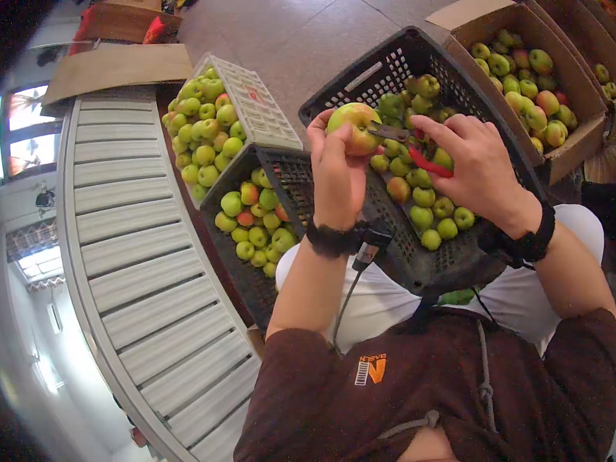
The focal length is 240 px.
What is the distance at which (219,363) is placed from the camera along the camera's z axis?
0.73 meters

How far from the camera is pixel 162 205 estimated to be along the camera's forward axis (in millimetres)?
1037

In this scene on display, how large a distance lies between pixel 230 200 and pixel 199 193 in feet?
0.48

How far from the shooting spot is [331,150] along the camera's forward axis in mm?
225

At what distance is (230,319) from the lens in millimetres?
924

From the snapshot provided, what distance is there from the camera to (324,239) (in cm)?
27.7

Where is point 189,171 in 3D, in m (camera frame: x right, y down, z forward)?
(-0.411, -0.202, 0.725)

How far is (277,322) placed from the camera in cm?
32.9

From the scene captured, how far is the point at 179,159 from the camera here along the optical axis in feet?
2.55

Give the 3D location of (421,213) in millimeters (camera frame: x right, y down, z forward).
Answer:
(322, -50, 618)

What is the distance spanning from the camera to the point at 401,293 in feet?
1.35

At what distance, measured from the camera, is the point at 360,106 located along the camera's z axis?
235 millimetres

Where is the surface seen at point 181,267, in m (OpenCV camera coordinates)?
(-0.521, 0.143, 0.864)

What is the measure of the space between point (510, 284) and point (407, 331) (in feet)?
0.71

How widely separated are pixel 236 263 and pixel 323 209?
62.8 centimetres
